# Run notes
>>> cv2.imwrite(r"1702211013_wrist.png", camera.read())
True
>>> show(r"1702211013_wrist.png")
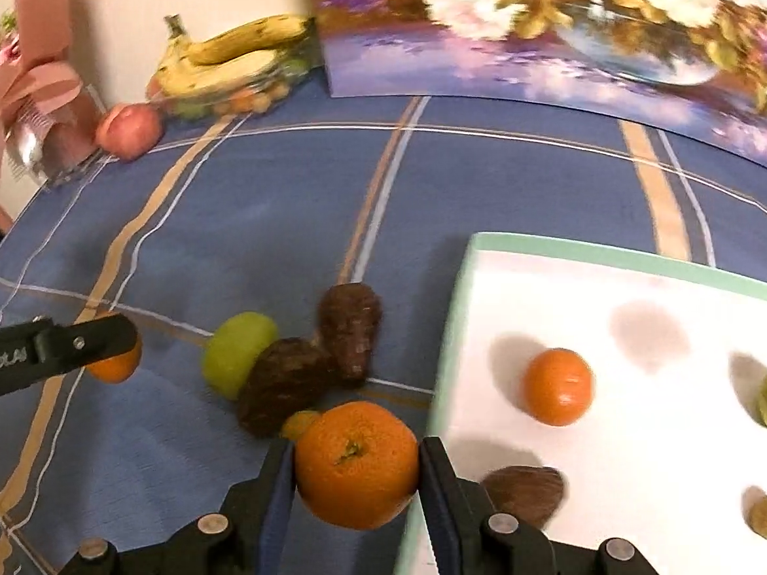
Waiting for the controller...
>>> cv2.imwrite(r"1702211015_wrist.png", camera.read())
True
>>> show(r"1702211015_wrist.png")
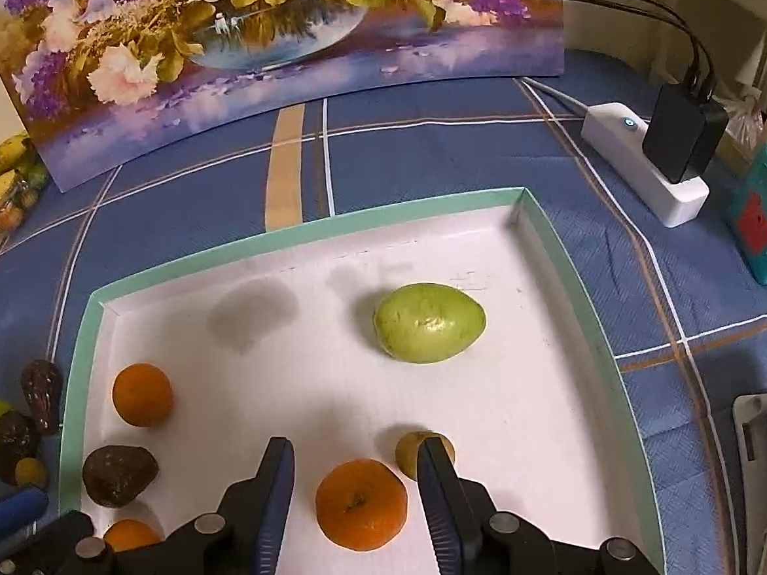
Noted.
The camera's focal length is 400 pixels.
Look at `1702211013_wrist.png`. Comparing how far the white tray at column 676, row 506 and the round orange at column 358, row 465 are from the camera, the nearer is the round orange.
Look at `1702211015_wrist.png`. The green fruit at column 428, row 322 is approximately 3.7 centimeters in width.
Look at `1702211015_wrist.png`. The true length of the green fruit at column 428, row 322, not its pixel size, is 5.4 centimeters.
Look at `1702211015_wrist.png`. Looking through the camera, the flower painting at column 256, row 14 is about 26.3 centimeters away.
